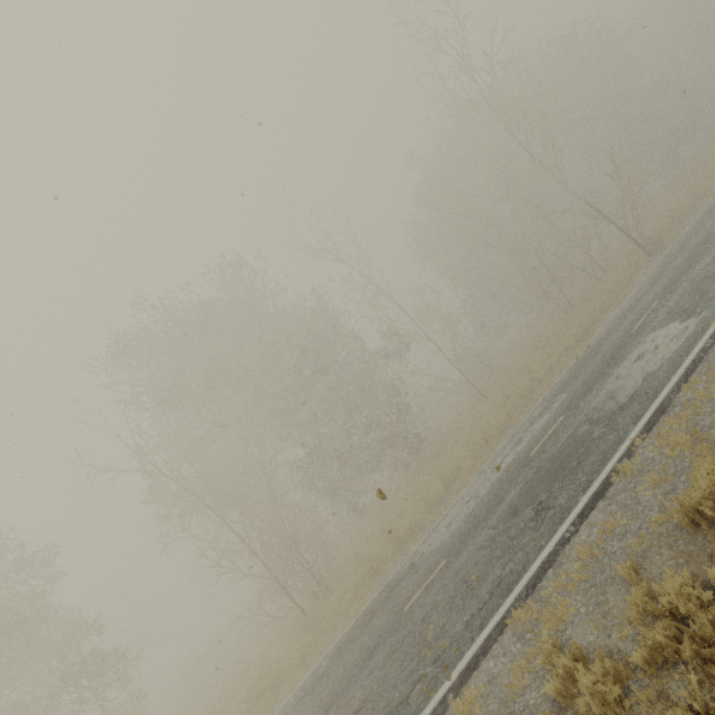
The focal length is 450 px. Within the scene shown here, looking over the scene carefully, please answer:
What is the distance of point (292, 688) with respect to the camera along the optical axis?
13770mm

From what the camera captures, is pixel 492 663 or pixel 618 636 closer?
pixel 618 636

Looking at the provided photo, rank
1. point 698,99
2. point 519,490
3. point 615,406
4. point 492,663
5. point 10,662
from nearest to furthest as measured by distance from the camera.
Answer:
point 492,663 → point 615,406 → point 519,490 → point 10,662 → point 698,99

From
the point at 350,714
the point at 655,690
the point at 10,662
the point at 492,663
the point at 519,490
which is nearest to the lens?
the point at 655,690

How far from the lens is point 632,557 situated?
6.07 meters

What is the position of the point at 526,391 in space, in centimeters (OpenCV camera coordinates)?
(722, 142, 1864)

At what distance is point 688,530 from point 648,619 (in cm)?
132

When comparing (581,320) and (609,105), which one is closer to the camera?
(581,320)

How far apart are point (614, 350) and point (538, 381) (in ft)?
21.9

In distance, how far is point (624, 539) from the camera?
652 cm

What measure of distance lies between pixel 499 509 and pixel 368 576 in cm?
804

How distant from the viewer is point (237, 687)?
1808 cm

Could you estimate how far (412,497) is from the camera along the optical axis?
21615 millimetres

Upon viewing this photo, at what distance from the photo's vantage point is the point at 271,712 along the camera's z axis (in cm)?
1367

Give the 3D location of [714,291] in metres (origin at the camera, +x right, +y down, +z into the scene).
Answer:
(8.68, -1.61, 10.31)

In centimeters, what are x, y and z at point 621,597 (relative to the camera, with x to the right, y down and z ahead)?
(347, 314, 569)

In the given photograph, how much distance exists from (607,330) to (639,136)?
2637 centimetres

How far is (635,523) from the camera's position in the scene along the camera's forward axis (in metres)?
6.57

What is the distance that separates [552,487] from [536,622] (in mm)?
3244

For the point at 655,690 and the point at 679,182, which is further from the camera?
the point at 679,182

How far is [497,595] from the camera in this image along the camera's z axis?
7.92 metres
